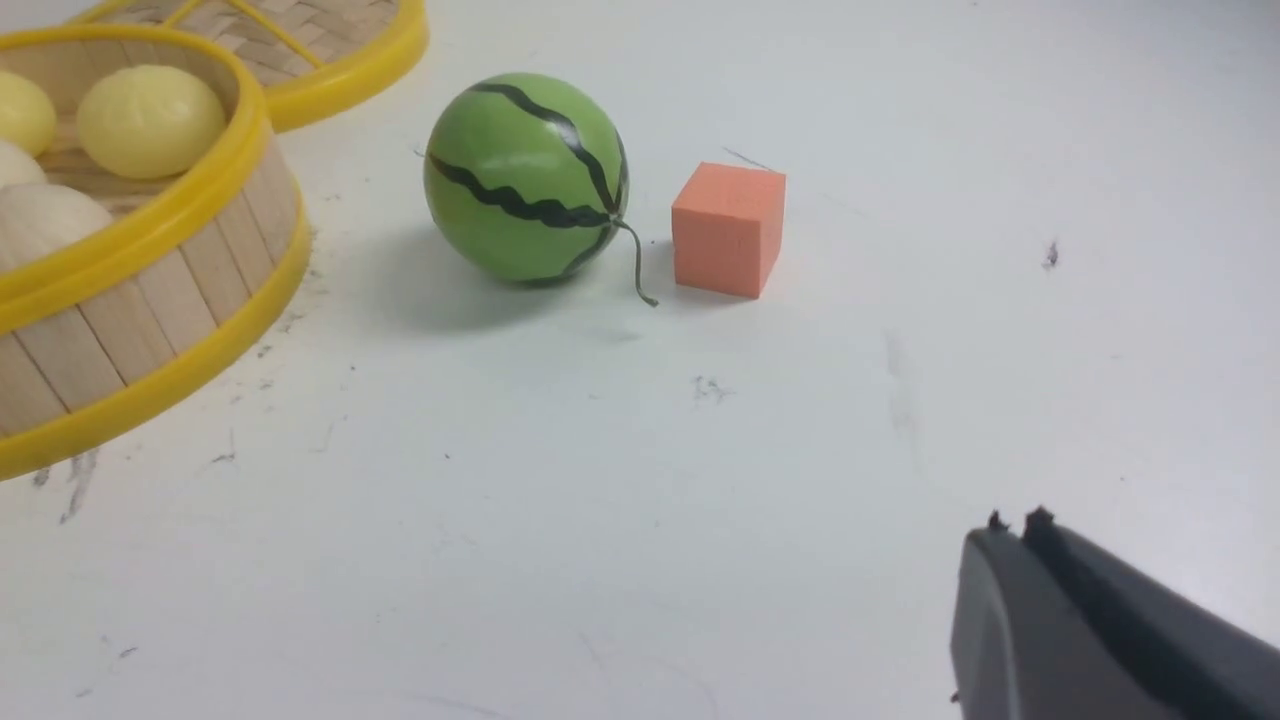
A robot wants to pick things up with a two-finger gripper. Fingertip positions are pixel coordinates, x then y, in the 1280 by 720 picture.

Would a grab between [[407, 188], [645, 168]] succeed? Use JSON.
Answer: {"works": true}

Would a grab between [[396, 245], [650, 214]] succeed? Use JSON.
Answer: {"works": false, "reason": "slips"}

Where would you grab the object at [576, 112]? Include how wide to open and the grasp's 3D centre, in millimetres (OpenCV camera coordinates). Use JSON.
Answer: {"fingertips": [[408, 207], [643, 147]], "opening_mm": 90, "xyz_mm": [-47, -73, 332]}

